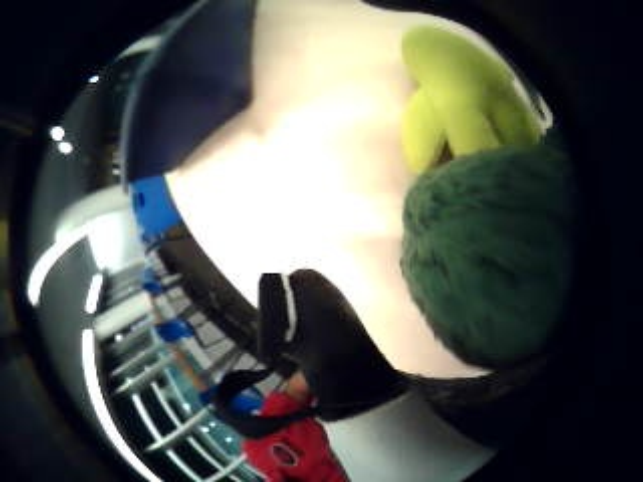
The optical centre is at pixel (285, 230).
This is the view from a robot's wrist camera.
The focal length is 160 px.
Q1. Give me the depth of the point at x=304, y=99.
a. 194 mm
b. 425 mm
c. 88 mm
A1. c

